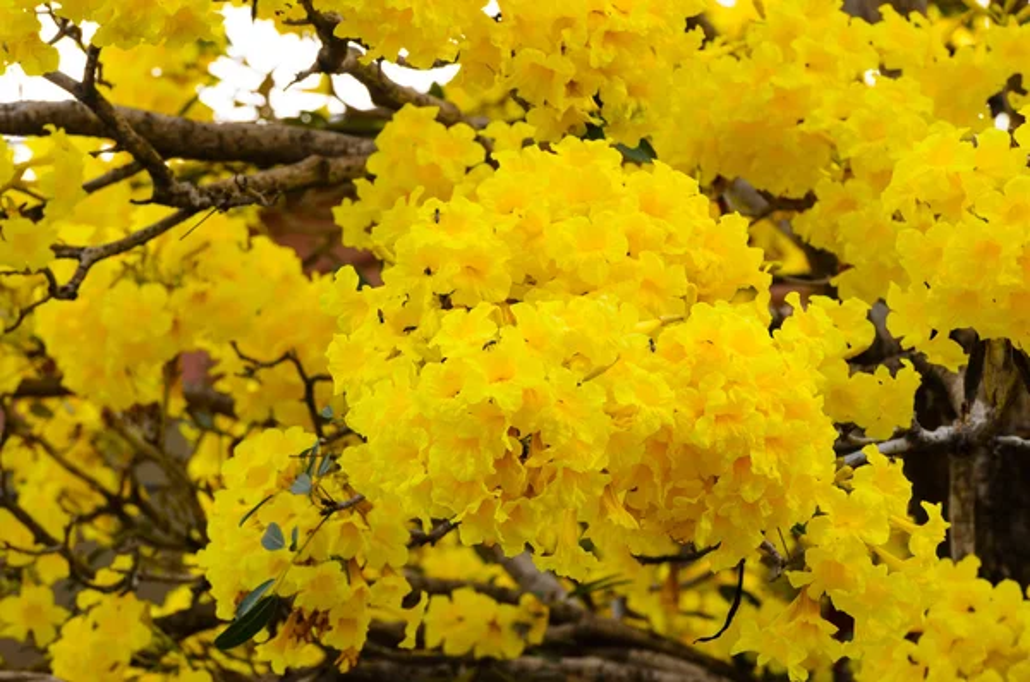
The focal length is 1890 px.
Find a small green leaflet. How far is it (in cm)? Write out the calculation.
Position in the image: (248, 624)
Edges: (217, 646), (278, 598)
Span in the image = √((278 − 217)² + (646 − 598)²) = 78 px
Actual span ≈ 5.3 cm
Distance from the camera = focal length × actual span ÷ span in the image = 1890 × 5.3 ÷ 78 = 128.4 cm
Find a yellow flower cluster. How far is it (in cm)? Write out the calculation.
Position in the image: (579, 368)
Edges: (339, 286), (830, 457)
Span in the image = √((830 − 339)² + (457 − 286)²) = 520 px
Actual span ≈ 29.3 cm
Distance from the camera = focal length × actual span ÷ span in the image = 1890 × 29.3 ÷ 520 = 106.5 cm
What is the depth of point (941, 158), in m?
1.211
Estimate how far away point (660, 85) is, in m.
1.301
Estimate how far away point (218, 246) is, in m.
1.795
